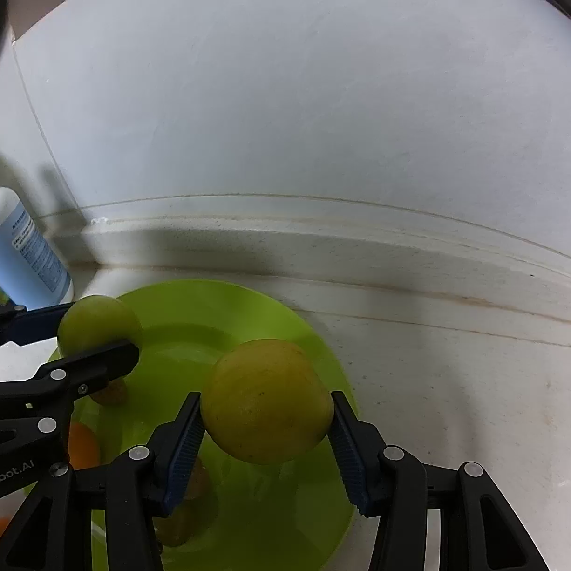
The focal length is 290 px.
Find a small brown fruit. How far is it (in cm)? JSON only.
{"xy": [112, 394], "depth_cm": 15.6}
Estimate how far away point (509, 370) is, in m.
0.155
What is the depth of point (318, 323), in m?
0.195
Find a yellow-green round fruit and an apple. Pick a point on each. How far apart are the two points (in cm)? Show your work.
Yellow-green round fruit: pixel (266, 401), depth ~ 8.9 cm
Apple: pixel (98, 322), depth ~ 12.1 cm
Offset in the image plane ~ 8.4 cm
Depth offset = 12.1 - 8.9 = 3.2 cm
Total distance = sqrt(offset in the image plane**2 + depth offset**2) = sqrt(8.4**2 + 3.2**2) = 9.0 cm
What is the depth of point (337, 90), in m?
0.112
